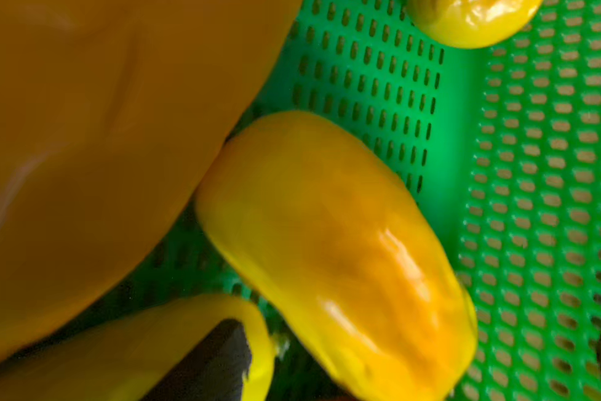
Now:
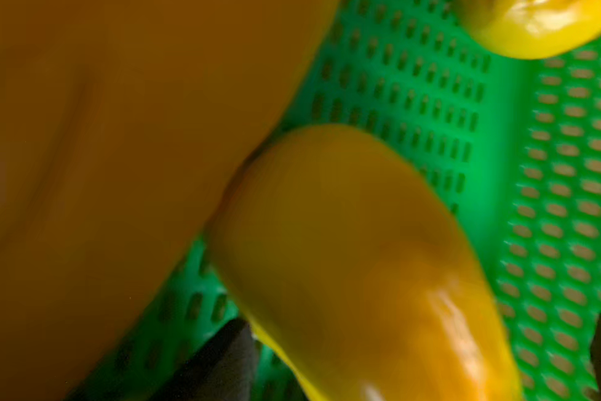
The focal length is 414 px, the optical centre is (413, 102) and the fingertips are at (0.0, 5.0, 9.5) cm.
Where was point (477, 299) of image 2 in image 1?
[419, 236]
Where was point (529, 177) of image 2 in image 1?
[482, 148]
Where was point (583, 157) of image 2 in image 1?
[522, 128]
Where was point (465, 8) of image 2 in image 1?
[416, 9]
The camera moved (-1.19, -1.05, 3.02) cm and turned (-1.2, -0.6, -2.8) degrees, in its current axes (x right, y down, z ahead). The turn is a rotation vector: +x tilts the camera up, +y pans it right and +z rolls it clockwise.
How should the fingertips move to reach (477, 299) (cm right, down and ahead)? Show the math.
Match in image 1: (419, 236)
Lens distortion: small
Without the rotation = (419, 236) rotated by (1.2, 0.6, 2.8) degrees = (417, 227)
Parallax in y = 227 - 299 = -72 px
Pixels from centre = 227 - 102 = 125 px
Depth = (focal length * move down - pixels from centre * move ahead) / parallax = (414 * (-1.05) - 125 * 3.02) / (-72) = (-434.7 - 377.5) / (-72) = -812.2 / (-72) = 11.3 cm
Right of the camera ≈ 1.7 cm
Down from the camera ≈ 5.0 cm
From the fingertips = (right, down, depth) - fingertips = (1.7, 5.0, 11.3) - (0.0, 5.0, 9.5) = (1.7, 0.0, 1.8) cm
Between the fingers? no
